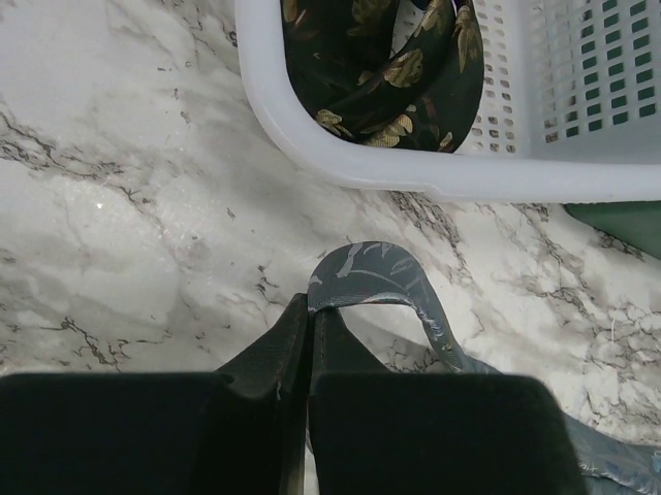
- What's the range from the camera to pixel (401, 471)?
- 0.029 metres
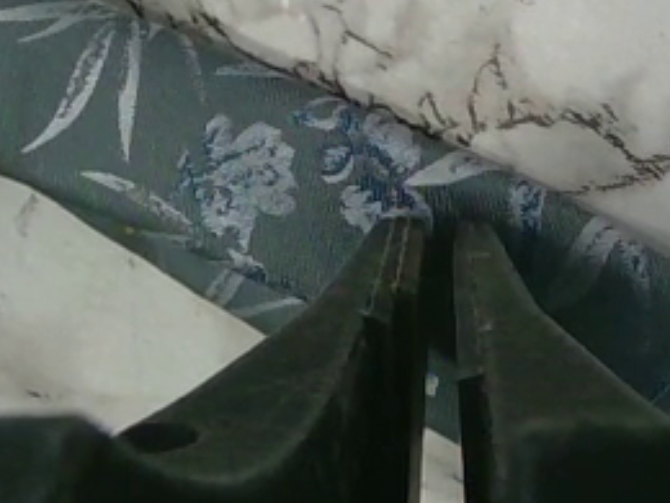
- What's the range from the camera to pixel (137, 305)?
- 0.188 metres
